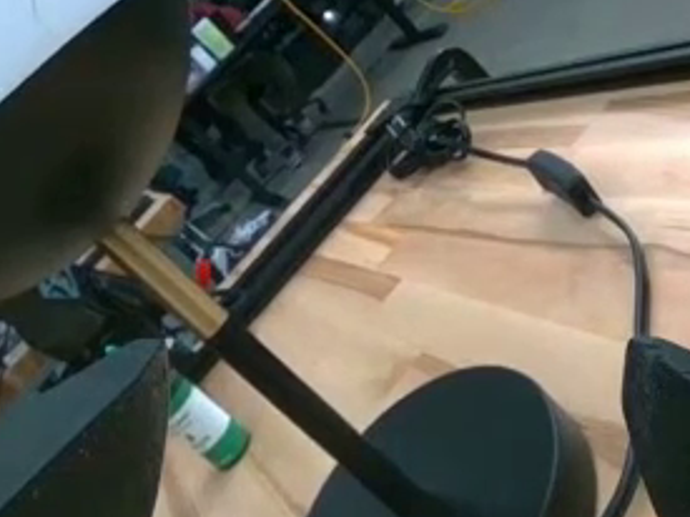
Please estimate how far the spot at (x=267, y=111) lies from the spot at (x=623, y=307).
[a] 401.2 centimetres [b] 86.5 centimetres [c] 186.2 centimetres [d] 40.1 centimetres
a
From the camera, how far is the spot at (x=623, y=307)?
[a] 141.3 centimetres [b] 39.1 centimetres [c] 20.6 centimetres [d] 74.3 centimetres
b
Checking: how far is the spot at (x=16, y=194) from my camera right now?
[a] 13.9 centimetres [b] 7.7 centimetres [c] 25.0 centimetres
c
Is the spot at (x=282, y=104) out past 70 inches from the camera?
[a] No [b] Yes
b
